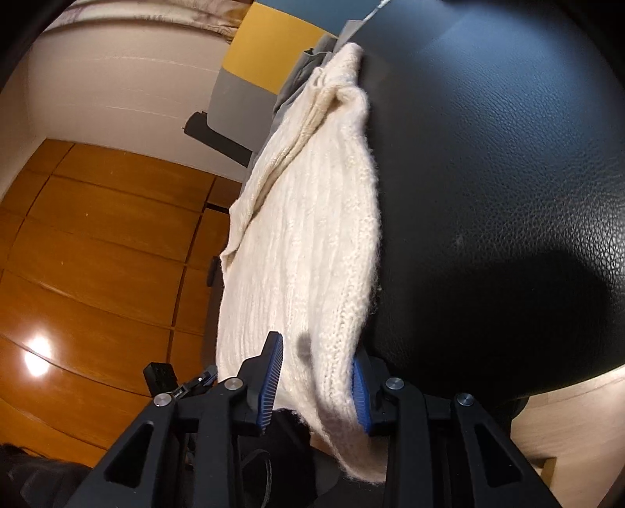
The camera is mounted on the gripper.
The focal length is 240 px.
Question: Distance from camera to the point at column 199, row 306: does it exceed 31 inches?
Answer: Yes.

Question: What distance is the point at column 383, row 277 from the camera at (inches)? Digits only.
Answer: 4.8

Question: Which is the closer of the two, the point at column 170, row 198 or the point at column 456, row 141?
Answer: point at column 456, row 141

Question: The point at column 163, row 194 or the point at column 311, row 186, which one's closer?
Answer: point at column 311, row 186

